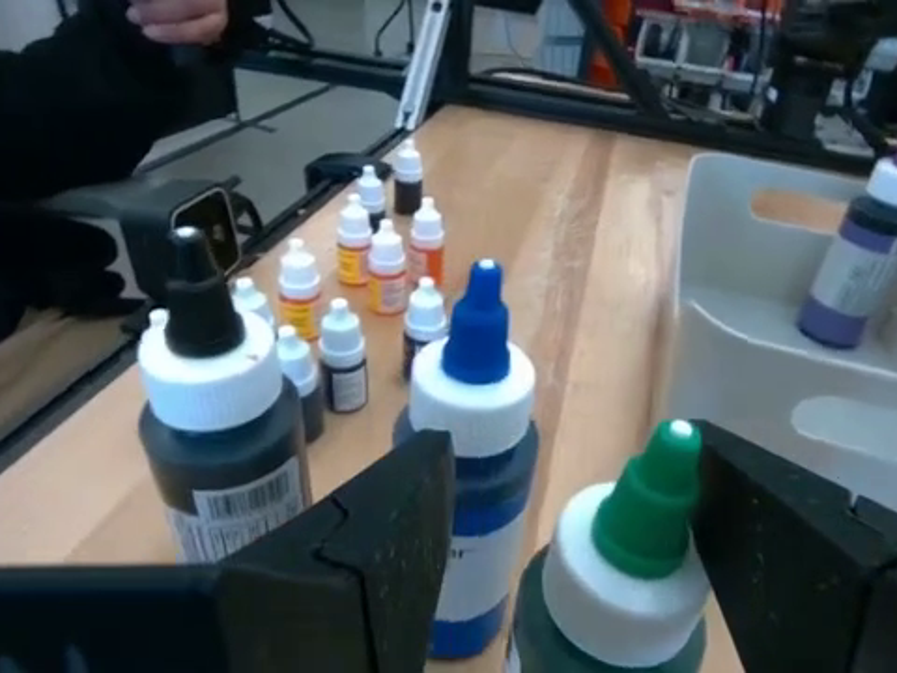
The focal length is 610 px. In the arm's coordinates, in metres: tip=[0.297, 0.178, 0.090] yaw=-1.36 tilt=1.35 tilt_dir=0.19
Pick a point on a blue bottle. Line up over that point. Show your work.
Blue bottle: at (475, 460)
Where the gripper would land: below the picture
Offset right in the picture ≈ -0.016 m
Offset up in the picture ≈ 0.014 m
Picture right, in the arm's axes = (cos(yaw), sin(yaw)) = (cos(-1.36), sin(-1.36)) = (0.209, -0.978)
Picture up, in the arm's axes = (-sin(yaw), cos(yaw)) = (0.978, 0.209)
Move = offset right * picture right + offset up * picture up = -0.016 * (0.209, -0.978) + 0.014 * (0.978, 0.209) = (0.010, 0.019) m
Goal = tip + move = (0.297, 0.178) + (0.010, 0.019) = (0.307, 0.197) m
Length of the move = sqrt(0.010^2 + 0.019^2) = 0.021 m
Lined up already (within 0.02 m)? 0.021 >= 0.02, so no
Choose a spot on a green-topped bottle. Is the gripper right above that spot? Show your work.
Green-topped bottle: at (636, 550)
Where the gripper would land: below the picture
Offset right in the picture ≈ 0.008 m
Offset up in the picture ≈ -0.023 m (as if seen from straight overhead; perspective puts the point's pixel above the landing spot)
Picture right, in the arm's axes = (cos(yaw), sin(yaw)) = (cos(-1.36), sin(-1.36)) = (0.209, -0.978)
Picture up, in the arm's axes = (-sin(yaw), cos(yaw)) = (0.978, 0.209)
Move = offset right * picture right + offset up * picture up = 0.008 * (0.209, -0.978) + (-0.023) * (0.978, 0.209) = (-0.021, -0.013) m
Goal = tip + move = (0.297, 0.178) + (-0.021, -0.013) = (0.276, 0.165) m
Length of the move = sqrt((-0.021)^2 + (-0.013)^2) = 0.025 m
Lined up (within 0.02 m)? 0.025 >= 0.02, so no
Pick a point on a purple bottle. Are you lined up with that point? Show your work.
Purple bottle: at (862, 236)
Where the gripper would land: below the picture
Offset right in the picture ≈ 0.167 m
Offset up in the picture ≈ 0.197 m
Picture right, in the arm's axes = (cos(yaw), sin(yaw)) = (cos(-1.36), sin(-1.36)) = (0.209, -0.978)
Picture up, in the arm's axes = (-sin(yaw), cos(yaw)) = (0.978, 0.209)
Move = offset right * picture right + offset up * picture up = 0.167 * (0.209, -0.978) + 0.197 * (0.978, 0.209) = (0.228, -0.122) m
Goal = tip + move = (0.297, 0.178) + (0.228, -0.122) = (0.525, 0.056) m
Length of the move = sqrt(0.228^2 + (-0.122)^2) = 0.259 m
Lined up (within 0.02 m)? 0.259 >= 0.02, so no
